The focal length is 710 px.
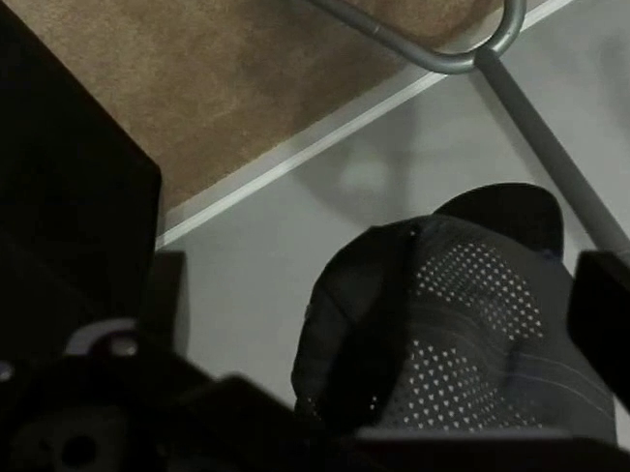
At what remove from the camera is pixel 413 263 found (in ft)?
1.01

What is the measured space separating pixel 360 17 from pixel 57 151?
49.7 cm

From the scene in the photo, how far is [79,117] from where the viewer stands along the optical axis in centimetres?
116.5

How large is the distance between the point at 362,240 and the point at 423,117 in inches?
34.44

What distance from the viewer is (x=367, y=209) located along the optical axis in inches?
44.25

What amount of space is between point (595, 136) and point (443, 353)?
0.77 m

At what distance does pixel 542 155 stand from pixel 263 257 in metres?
0.54

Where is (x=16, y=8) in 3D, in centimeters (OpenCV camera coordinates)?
(-49.3, -37.8, 112.6)

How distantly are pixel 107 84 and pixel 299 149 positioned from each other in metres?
0.37

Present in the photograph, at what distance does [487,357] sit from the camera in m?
0.28

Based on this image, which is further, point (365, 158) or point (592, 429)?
point (365, 158)

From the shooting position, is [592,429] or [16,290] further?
[16,290]

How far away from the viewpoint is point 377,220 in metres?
1.09

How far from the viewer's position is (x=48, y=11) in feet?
3.72

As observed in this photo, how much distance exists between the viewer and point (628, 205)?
864 millimetres

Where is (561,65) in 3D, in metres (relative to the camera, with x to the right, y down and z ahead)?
(0.361, -0.253, 1.077)

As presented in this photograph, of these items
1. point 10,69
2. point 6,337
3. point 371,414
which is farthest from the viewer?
point 10,69

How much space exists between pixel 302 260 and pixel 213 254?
22.2cm

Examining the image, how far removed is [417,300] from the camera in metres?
0.29

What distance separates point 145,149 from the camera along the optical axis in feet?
4.33

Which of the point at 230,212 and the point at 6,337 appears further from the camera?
the point at 230,212

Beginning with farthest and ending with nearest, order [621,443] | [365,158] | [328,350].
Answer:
[365,158]
[621,443]
[328,350]

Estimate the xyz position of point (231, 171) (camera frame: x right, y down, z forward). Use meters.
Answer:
(-0.164, -0.126, 1.376)
